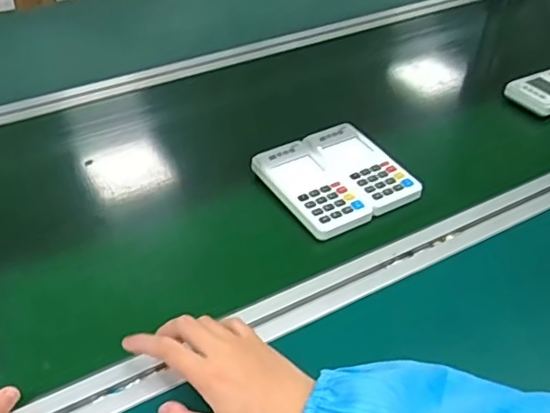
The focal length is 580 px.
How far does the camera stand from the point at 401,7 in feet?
4.191

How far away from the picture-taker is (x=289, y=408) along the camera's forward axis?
392 millimetres

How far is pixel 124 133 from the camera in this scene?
239.0cm

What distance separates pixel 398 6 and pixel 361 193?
0.838 m

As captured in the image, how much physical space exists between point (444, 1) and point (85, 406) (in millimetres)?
992

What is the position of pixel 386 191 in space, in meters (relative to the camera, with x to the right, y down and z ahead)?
(0.117, -0.015, 0.623)

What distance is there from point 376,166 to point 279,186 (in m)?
0.112

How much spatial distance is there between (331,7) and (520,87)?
0.726 meters

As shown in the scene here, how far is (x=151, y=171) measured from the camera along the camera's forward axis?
244.7 cm

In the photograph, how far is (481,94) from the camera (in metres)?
1.221

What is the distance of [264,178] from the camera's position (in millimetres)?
638

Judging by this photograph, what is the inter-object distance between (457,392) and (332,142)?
34.7 centimetres

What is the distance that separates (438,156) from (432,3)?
0.448m

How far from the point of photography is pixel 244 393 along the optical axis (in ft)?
1.310

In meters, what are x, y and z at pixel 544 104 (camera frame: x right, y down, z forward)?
(0.339, -0.127, 0.764)

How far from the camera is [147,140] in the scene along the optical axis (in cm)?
239.8

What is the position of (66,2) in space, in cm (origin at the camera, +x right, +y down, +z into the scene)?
(-61.1, -59.1, 173.6)

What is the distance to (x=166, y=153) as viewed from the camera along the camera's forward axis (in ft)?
7.645
